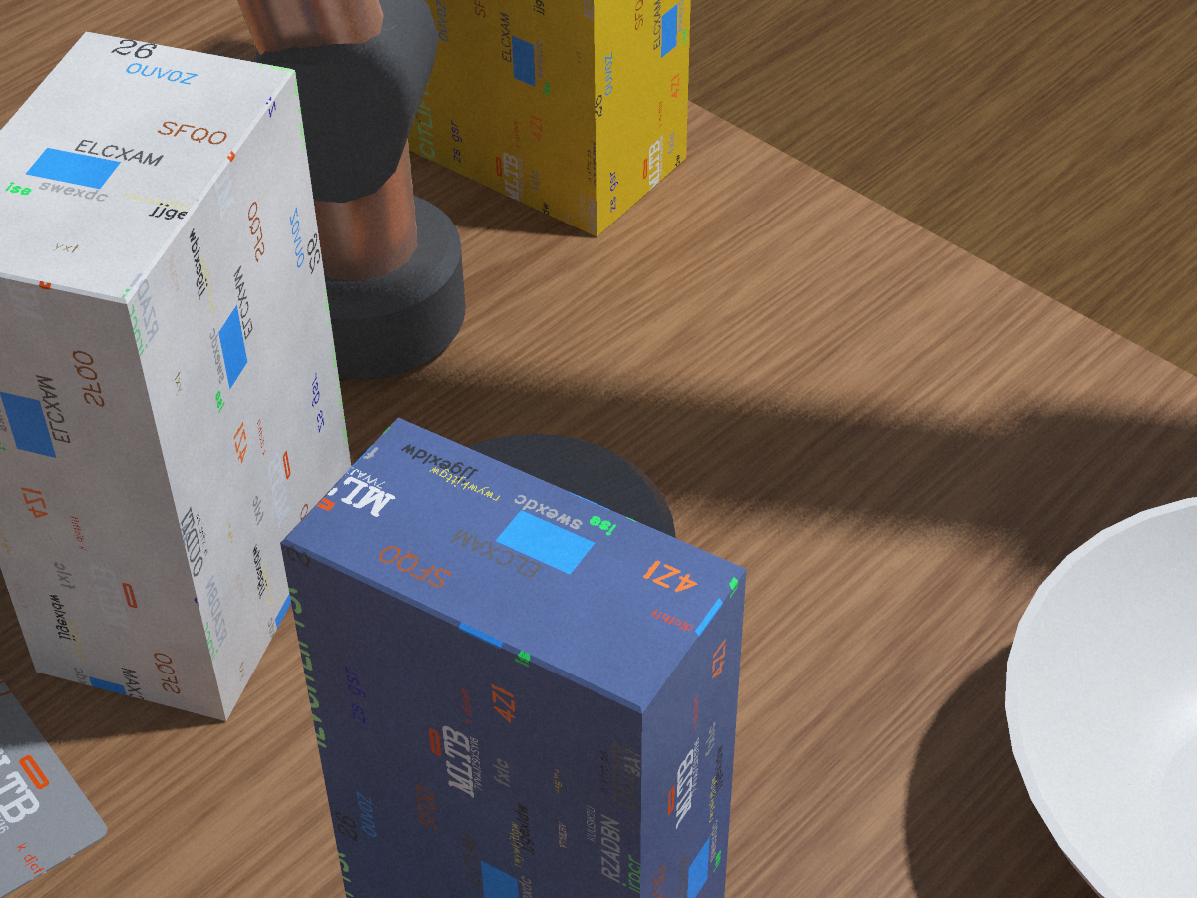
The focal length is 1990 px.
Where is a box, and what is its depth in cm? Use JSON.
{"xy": [160, 367], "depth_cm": 48.0}
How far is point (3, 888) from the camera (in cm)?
53.3
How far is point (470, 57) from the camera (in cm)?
70.3
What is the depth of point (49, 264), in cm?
46.5
